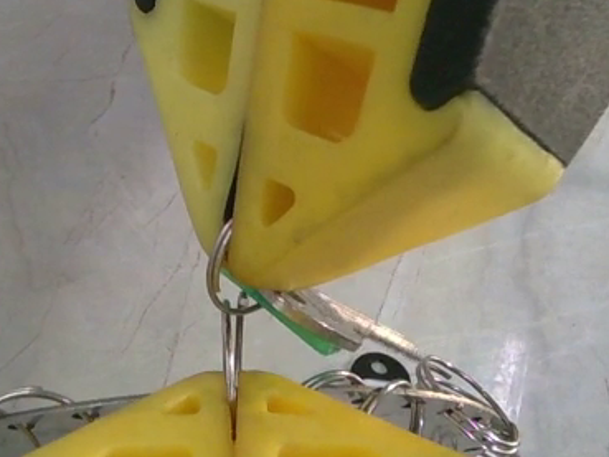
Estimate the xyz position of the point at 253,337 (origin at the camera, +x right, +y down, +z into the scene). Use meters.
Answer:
(-0.020, 0.040, 0.245)

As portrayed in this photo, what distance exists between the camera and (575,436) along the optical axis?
254 mm

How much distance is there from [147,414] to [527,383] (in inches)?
8.28

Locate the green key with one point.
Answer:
(299, 330)

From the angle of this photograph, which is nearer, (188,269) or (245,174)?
(245,174)

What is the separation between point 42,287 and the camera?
0.775 ft

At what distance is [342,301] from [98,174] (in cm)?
11.1

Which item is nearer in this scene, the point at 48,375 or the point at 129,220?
the point at 48,375

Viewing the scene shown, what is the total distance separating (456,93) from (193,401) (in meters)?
0.051

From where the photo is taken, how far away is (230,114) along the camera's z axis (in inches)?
2.94

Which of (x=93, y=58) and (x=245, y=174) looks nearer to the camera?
(x=245, y=174)

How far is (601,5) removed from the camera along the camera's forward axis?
6.4cm

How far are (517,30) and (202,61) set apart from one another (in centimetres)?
4.0

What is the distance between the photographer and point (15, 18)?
28.7 cm

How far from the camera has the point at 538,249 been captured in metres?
0.286

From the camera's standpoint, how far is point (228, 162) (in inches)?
3.02

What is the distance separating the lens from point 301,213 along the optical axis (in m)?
0.071

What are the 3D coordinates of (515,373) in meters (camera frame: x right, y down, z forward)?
(0.078, 0.054, 0.260)
